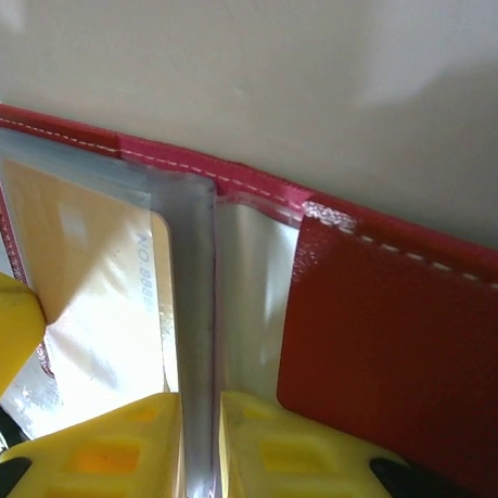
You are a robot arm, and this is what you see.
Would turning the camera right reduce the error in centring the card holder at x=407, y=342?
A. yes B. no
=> A.
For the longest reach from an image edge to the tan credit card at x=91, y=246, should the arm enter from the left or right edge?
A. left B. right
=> B.
